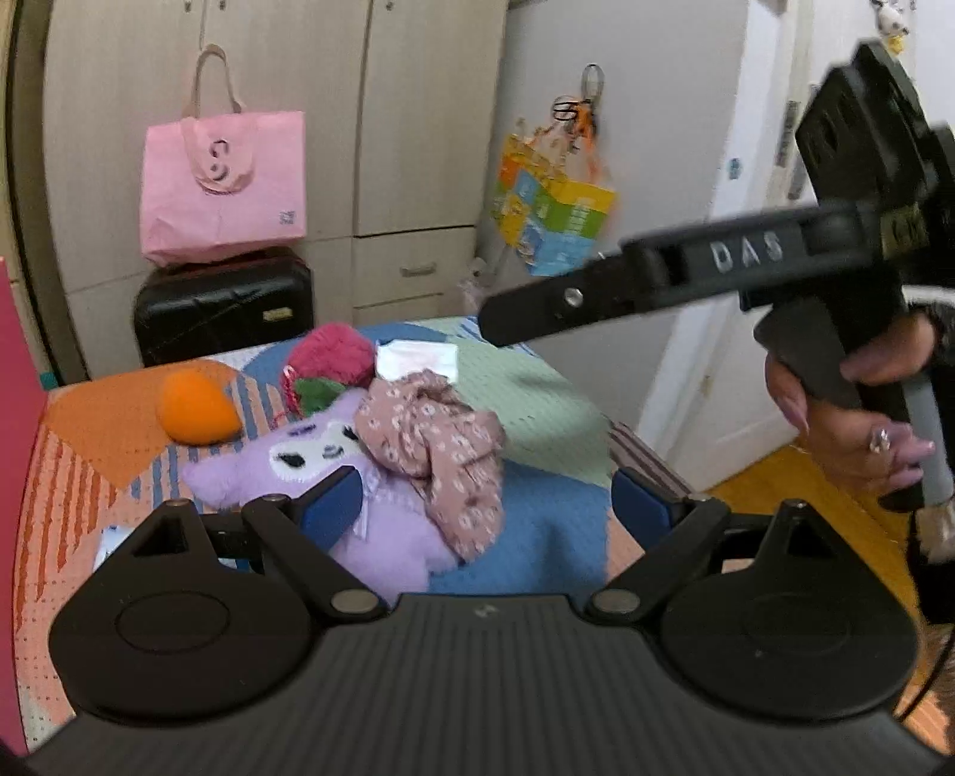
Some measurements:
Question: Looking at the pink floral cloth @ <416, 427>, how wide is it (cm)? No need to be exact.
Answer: 5 cm

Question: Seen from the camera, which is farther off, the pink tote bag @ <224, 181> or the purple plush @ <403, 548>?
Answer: the pink tote bag

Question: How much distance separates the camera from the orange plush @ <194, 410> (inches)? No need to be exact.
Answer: 8 in

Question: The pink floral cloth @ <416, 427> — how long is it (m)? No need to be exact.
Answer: 0.08 m

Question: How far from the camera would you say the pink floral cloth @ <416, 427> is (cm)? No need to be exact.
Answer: 18 cm

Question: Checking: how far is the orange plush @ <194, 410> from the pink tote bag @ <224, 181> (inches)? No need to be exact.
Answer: 26 in

